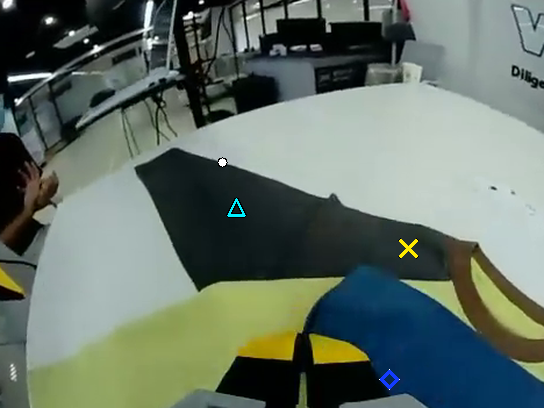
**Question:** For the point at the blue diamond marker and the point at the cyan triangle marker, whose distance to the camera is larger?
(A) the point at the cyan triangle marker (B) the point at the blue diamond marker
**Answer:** (A)

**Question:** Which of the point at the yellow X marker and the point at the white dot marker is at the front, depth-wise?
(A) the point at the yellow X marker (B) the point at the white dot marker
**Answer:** (A)

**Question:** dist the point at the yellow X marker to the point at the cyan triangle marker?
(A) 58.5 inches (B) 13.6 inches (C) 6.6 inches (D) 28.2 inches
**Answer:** (C)

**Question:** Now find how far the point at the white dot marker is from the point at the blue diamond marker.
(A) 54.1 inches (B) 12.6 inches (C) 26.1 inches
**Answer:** (B)

